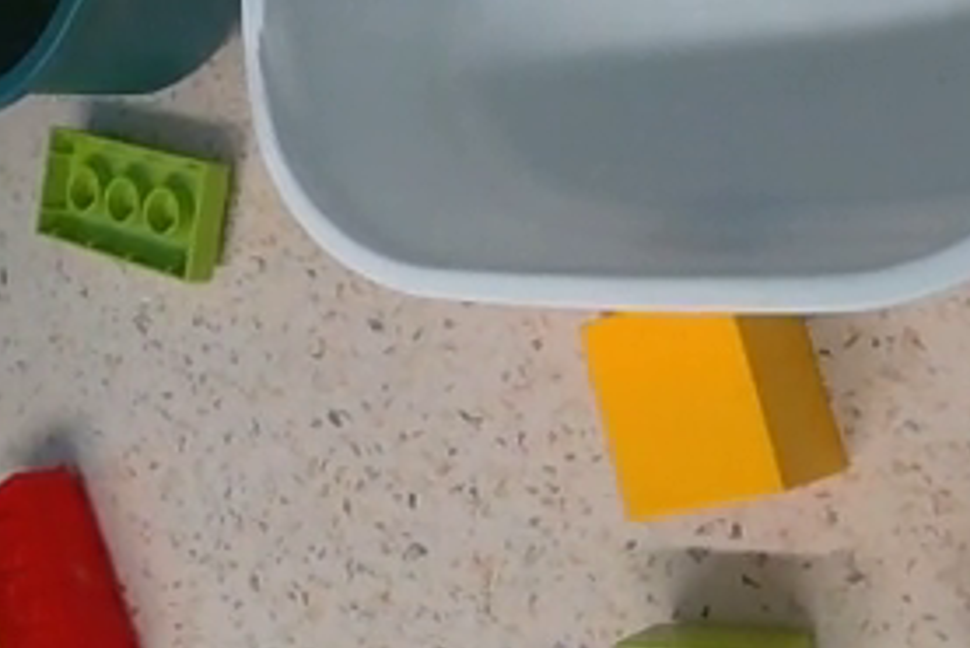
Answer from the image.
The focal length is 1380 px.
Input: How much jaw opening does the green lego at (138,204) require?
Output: Maybe 0.031 meters.
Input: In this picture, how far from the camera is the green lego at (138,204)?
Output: Approximately 0.367 meters.
